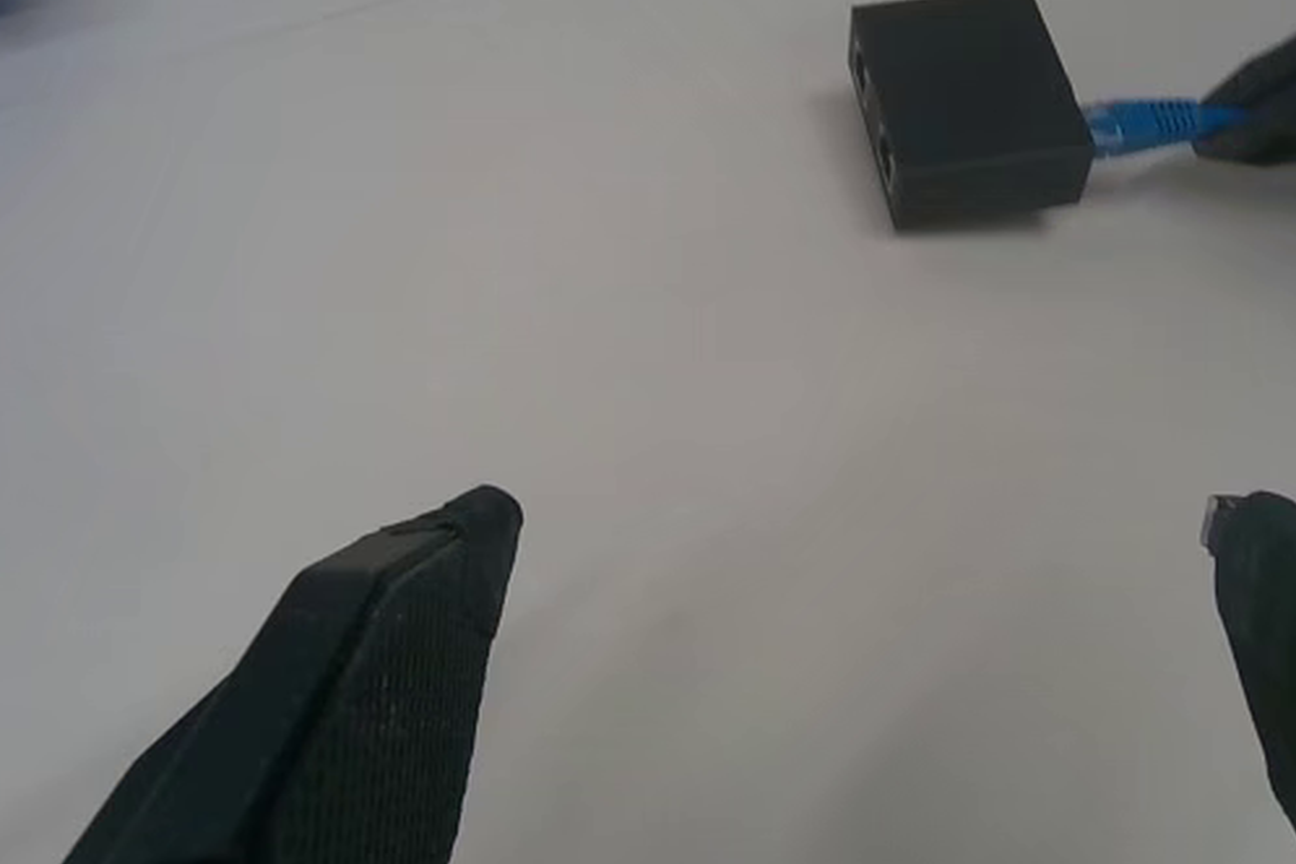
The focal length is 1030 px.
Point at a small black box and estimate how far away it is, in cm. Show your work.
Position in the image: (979, 136)
Endpoints: (867, 127), (1067, 81)
Size in the image = sqrt((1067 - 867)^2 + (127 - 81)^2) = 205 px
Actual size: about 4.8 cm
Depth = focal length * actual size / size in the image = 1030 * 4.8 / 205 = 24.1 cm
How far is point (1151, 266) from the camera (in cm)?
24.4
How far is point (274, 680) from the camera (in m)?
0.07
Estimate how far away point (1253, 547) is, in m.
0.09
